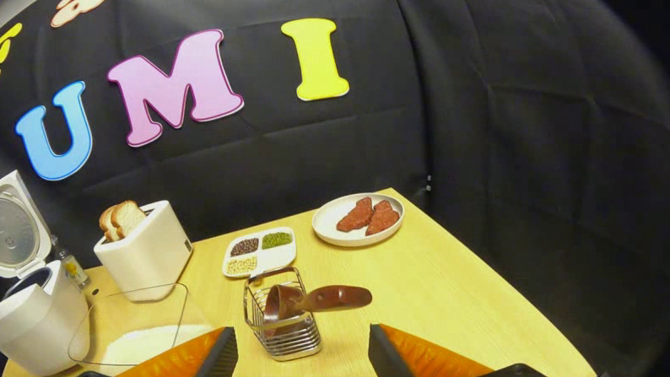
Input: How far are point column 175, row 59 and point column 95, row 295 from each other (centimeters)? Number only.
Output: 76.7
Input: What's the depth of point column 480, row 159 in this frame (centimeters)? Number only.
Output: 73.1
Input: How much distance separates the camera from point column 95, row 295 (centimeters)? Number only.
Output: 44.2
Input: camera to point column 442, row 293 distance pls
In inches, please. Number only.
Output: 13.2
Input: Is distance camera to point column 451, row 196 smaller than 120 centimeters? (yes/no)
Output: Yes.
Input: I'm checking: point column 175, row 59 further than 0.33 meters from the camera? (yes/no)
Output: Yes.
